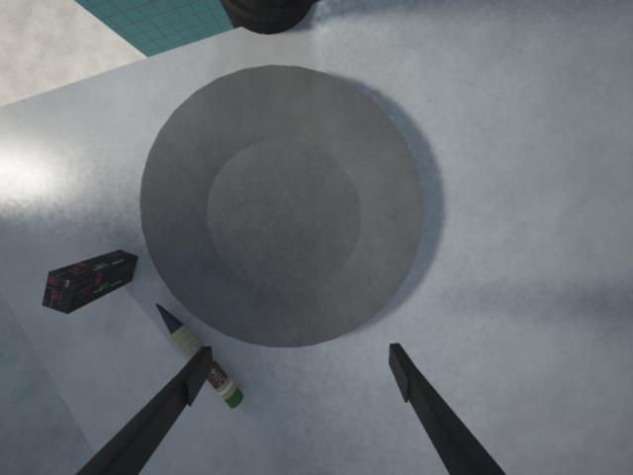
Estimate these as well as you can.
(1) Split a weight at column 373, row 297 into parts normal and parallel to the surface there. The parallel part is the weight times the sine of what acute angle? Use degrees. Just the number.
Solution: 12
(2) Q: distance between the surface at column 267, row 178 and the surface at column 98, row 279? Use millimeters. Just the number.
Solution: 169
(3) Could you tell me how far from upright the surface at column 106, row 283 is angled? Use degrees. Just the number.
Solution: 0
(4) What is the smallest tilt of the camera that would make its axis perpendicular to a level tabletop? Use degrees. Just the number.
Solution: 11
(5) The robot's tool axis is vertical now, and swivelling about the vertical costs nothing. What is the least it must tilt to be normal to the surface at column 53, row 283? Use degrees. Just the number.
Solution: 0
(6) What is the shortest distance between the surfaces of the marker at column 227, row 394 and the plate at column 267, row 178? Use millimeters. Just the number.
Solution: 24
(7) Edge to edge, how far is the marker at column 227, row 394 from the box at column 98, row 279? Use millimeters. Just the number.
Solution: 35
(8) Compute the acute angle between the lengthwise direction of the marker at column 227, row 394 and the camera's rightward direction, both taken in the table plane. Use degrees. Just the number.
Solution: 58
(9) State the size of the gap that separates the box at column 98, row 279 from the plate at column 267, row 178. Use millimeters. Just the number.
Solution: 23
